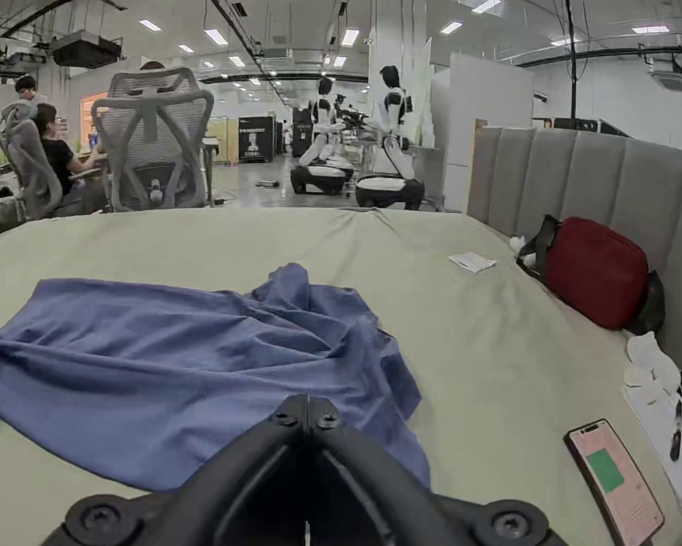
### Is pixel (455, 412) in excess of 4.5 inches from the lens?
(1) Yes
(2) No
1

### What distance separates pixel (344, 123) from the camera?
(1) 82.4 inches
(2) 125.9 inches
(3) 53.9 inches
2

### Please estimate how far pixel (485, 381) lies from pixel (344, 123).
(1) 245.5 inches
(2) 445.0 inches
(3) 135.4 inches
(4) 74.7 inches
3

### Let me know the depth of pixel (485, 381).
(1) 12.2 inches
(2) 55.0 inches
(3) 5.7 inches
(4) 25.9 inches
1

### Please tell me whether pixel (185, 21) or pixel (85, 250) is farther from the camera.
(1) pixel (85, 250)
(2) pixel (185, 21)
2

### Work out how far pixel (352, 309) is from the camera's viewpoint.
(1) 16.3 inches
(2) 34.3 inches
1

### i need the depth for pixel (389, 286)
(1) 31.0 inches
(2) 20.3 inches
2

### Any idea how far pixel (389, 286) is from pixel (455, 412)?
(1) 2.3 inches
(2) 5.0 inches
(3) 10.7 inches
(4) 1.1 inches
3

